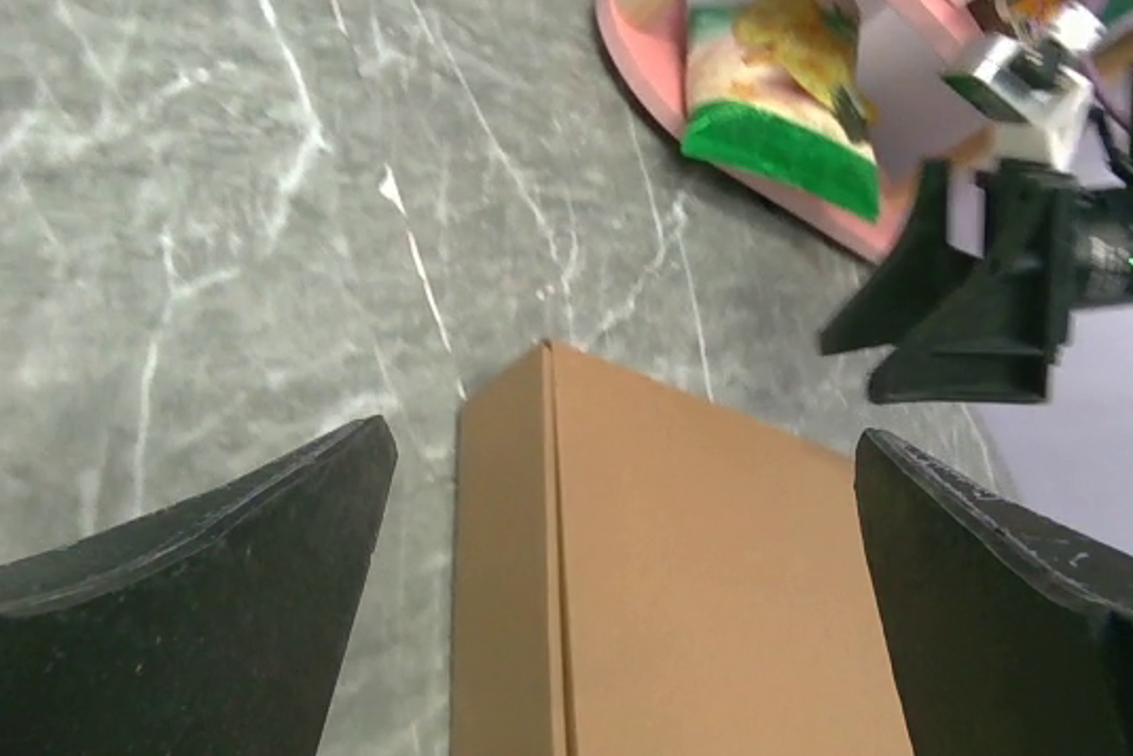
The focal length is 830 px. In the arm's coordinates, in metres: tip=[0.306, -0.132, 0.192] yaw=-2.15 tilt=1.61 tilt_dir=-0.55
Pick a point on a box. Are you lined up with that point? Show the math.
Box: at (676, 682)
Where the gripper would land if it went straight down: (237, 695)
Offset right in the image ≈ 0.122 m
Offset up in the image ≈ 0.019 m
Image right, in the arm's axes = (cos(yaw), sin(yaw)) = (cos(-2.15), sin(-2.15)) = (-0.547, -0.837)
Image up, in the arm's axes = (-sin(yaw), cos(yaw)) = (0.837, -0.547)
Move = offset right × image right + offset up × image up = 0.122 × (-0.547, -0.837) + 0.019 × (0.837, -0.547) = (-0.051, -0.113) m
Goal = tip + move = (0.306, -0.132) + (-0.051, -0.113) = (0.255, -0.245) m
Distance to move = √((-0.051)² + (-0.113)²) = 0.124 m
Lined up (within 0.02 m)? 0.124 ≥ 0.02, so no
